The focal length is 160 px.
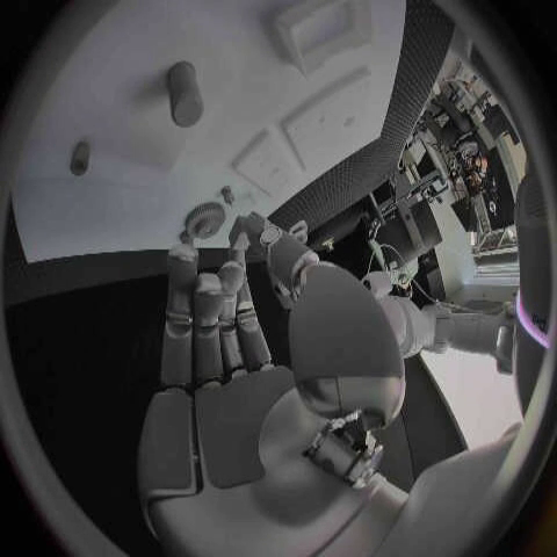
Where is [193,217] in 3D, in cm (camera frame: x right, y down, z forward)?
(-10.6, -6.5, 18.3)

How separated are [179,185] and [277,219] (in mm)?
256

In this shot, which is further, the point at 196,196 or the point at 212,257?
the point at 212,257

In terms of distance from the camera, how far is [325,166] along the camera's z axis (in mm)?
239

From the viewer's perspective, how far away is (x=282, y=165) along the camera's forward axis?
0.624 ft

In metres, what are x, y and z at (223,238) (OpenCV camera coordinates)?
(-0.105, -0.067, 0.310)

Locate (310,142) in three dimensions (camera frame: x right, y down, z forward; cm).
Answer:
(4.7, -14.2, 17.0)

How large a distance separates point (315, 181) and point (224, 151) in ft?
0.672

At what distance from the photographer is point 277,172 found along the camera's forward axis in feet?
0.656

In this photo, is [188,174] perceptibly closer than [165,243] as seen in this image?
Yes

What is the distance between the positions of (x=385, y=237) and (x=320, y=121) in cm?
115.1

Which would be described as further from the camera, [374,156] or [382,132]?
[374,156]

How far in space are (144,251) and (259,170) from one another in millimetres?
196

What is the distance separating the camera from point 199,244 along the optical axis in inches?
10.48

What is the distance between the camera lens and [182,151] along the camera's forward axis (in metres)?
0.110

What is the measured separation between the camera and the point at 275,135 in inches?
5.61

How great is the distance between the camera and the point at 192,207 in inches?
7.06

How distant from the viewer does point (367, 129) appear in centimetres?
17.7

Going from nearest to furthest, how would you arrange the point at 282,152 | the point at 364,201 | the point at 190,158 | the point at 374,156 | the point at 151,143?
1. the point at 151,143
2. the point at 190,158
3. the point at 282,152
4. the point at 374,156
5. the point at 364,201

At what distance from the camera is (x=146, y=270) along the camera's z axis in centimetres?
24.1

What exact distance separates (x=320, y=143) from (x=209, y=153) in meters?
0.147

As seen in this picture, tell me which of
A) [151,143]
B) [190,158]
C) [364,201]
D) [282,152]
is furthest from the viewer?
[364,201]

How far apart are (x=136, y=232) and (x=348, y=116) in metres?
0.295
